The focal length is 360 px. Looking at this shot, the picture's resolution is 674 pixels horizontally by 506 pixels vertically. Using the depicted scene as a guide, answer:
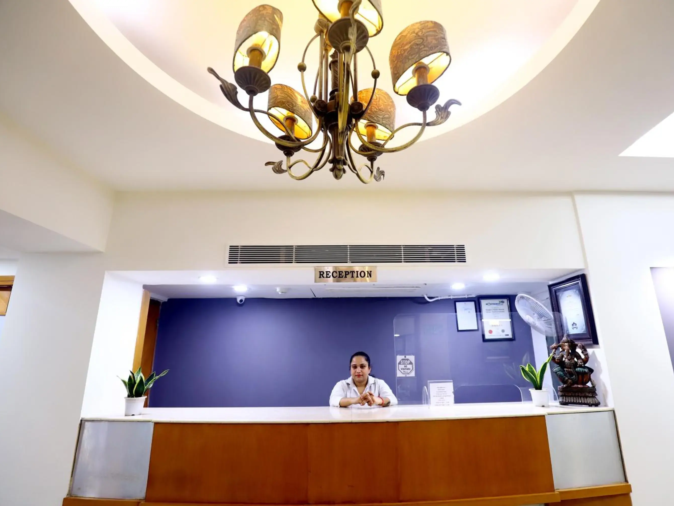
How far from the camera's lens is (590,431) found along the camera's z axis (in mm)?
2304

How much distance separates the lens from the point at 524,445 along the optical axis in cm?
223

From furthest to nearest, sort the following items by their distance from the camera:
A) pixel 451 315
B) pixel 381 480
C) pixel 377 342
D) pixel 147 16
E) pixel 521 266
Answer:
pixel 377 342, pixel 451 315, pixel 521 266, pixel 381 480, pixel 147 16

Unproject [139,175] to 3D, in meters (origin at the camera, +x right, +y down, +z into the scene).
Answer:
(-1.38, -0.54, 2.58)

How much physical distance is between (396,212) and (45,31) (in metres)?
2.13

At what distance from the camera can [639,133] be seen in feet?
6.50

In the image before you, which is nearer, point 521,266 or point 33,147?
point 33,147

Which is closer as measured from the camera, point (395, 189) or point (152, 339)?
point (395, 189)

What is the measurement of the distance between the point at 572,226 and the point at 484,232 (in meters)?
0.70

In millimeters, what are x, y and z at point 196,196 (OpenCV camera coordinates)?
(-1074, -437, 2807)

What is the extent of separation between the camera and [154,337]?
180 inches

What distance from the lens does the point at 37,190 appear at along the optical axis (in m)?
2.17

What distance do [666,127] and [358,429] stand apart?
2877 mm

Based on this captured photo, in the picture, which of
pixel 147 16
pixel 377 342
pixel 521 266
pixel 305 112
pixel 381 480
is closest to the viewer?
pixel 305 112

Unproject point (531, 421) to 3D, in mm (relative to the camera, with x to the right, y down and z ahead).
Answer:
(1273, 1097, 2275)

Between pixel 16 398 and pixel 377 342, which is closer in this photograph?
pixel 16 398

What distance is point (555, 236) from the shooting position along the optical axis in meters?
2.66

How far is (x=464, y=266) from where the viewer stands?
2617mm

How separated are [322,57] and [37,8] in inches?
42.5

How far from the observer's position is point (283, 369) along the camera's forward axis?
4459 mm

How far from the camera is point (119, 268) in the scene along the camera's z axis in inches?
105

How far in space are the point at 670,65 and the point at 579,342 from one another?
1.91 metres

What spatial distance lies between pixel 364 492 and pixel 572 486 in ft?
4.43
